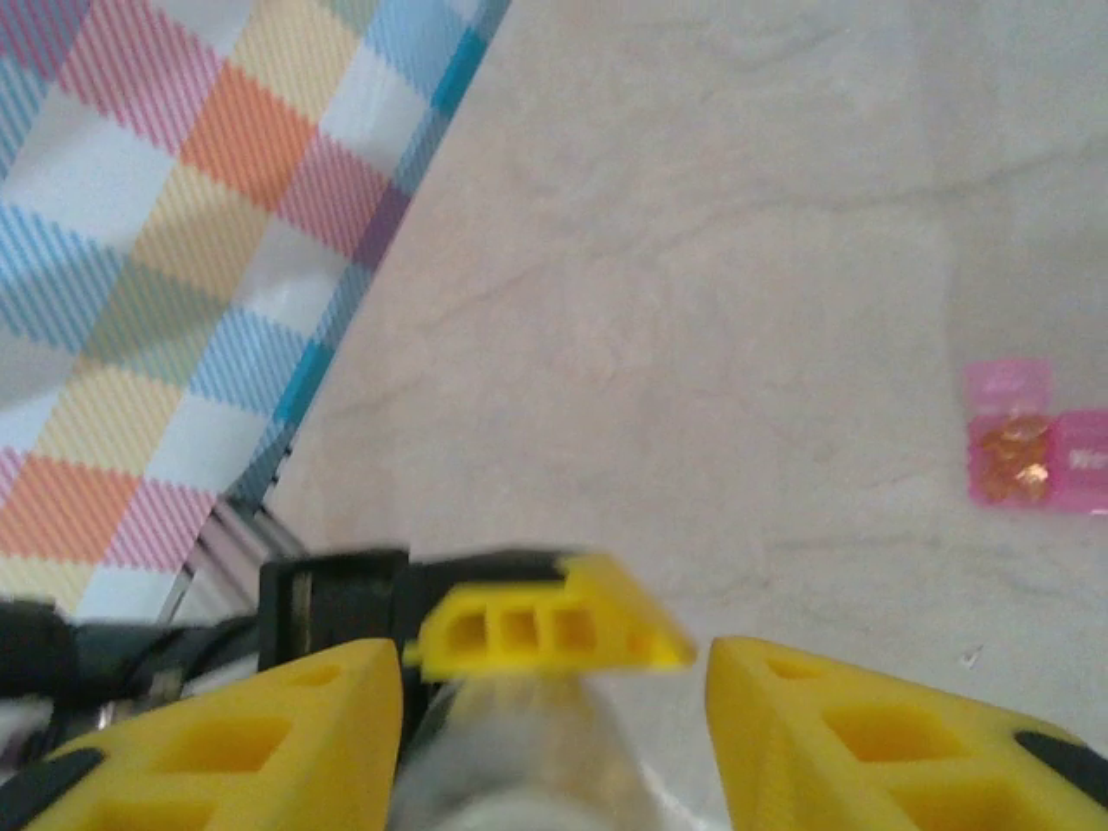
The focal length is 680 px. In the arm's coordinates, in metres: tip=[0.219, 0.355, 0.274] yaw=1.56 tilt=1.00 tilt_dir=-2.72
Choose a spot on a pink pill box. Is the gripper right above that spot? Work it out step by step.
Pink pill box: at (1036, 459)
Going straight down, the gripper lands at: (891, 695)
Error right in the image ≈ 0.074 m
Error up in the image ≈ 0.085 m
Image right, in the arm's axes = (cos(yaw), sin(yaw)) = (cos(1.56), sin(1.56)) = (0.011, 1.000)
Image up, in the arm's axes = (-sin(yaw), cos(yaw)) = (-1.000, 0.011)
Move = error right × image right + error up × image up = 0.074 × (0.011, 1.000) + 0.085 × (-1.000, 0.011) = (-0.084, 0.075) m
New position = tip + move = (0.219, 0.355) + (-0.084, 0.075) = (0.135, 0.430) m
Length of the move = √((-0.084)² + 0.075²) = 0.113 m
Lined up (within 0.02 m)? 0.113 ≥ 0.02, so no
